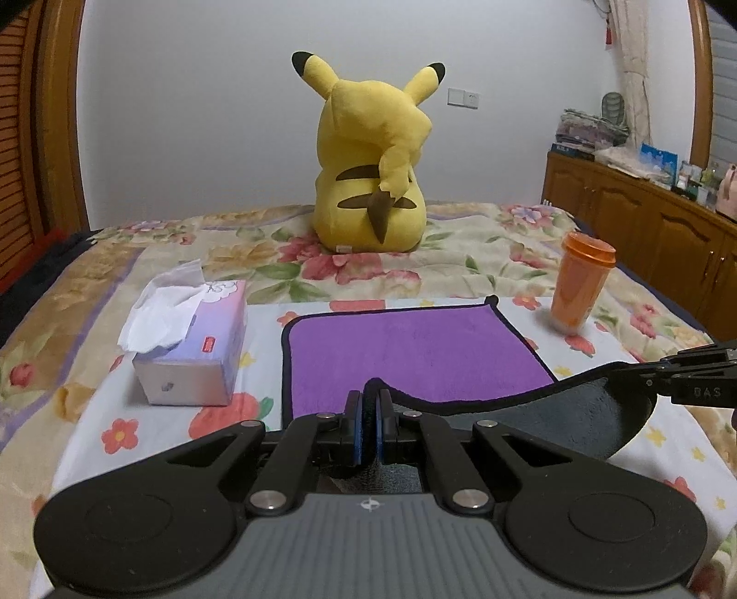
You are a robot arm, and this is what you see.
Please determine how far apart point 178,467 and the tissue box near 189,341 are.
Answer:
24.1 centimetres
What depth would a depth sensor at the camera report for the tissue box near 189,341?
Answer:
27.3 centimetres
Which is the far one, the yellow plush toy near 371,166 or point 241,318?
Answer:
the yellow plush toy near 371,166
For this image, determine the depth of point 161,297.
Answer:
30.5 centimetres
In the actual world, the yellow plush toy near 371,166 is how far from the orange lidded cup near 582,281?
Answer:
42.3 centimetres
